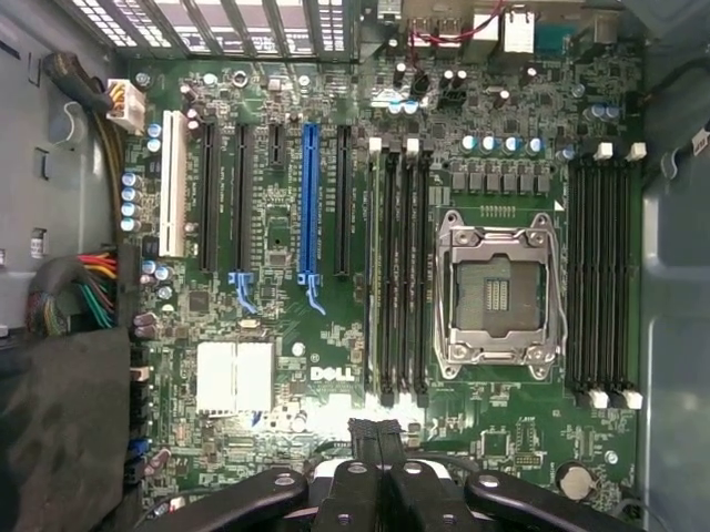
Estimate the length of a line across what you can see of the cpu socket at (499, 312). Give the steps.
Actual size ≈ 8.3 cm
Endpoints: (499, 363), (501, 228)
Size in pixels = √((501 − 499)² + (363 − 228)²) = 135 px
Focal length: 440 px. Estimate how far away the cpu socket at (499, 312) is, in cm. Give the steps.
Distance = focal length × actual size / size in pixels = 440 × 8.3 / 135 = 27.1 cm
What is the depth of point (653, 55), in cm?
26.4
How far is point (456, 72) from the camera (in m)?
0.263
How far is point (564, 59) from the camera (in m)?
0.273
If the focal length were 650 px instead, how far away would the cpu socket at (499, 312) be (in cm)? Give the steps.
Distance = focal length × actual size / size in pixels = 650 × 8.3 / 135 = 40.0 cm
